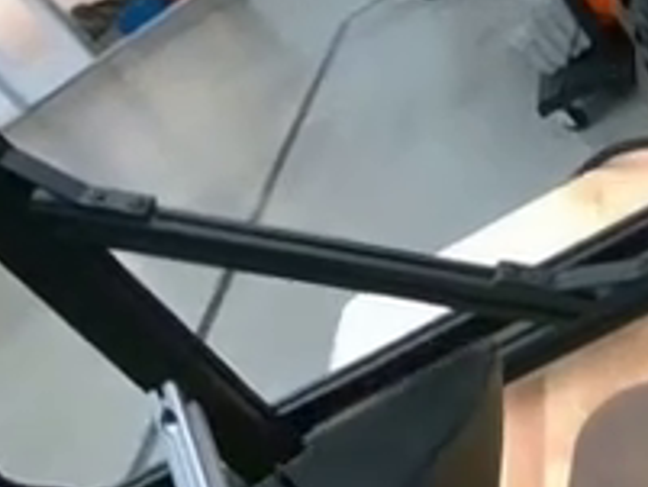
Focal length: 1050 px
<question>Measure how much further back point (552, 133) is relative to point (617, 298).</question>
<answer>7 feet</answer>
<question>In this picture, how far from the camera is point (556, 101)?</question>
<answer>9 feet</answer>
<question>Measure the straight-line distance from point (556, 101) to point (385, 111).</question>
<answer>3 feet</answer>
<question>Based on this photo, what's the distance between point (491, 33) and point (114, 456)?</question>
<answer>6 feet</answer>
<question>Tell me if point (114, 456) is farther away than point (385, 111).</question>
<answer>no</answer>
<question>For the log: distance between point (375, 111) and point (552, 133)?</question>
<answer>4 feet</answer>
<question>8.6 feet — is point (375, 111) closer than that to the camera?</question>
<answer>no</answer>
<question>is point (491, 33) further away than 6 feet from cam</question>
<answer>yes</answer>
